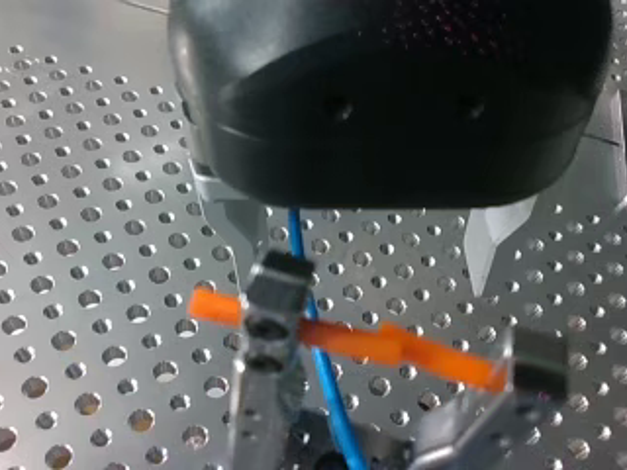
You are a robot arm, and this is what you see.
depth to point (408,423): 0.223 metres
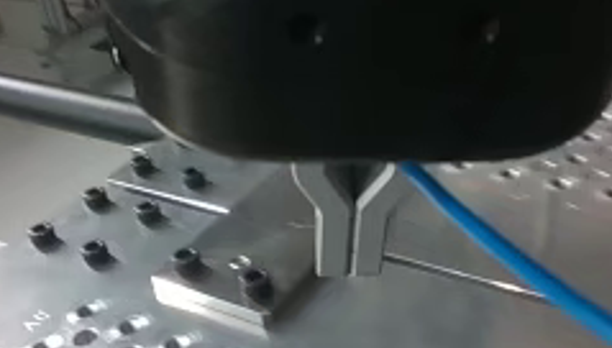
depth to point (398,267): 0.267 metres
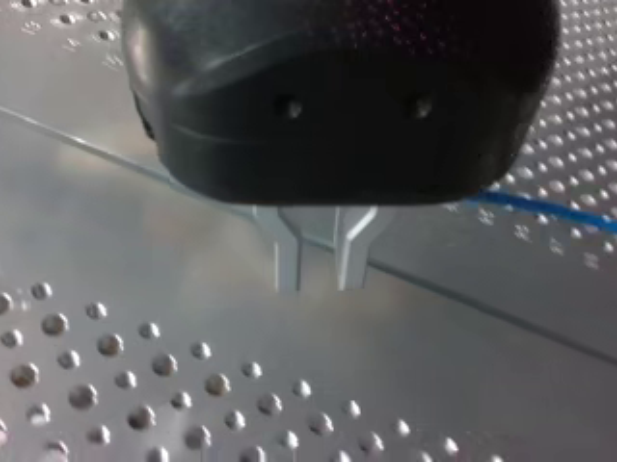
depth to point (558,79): 0.400 metres
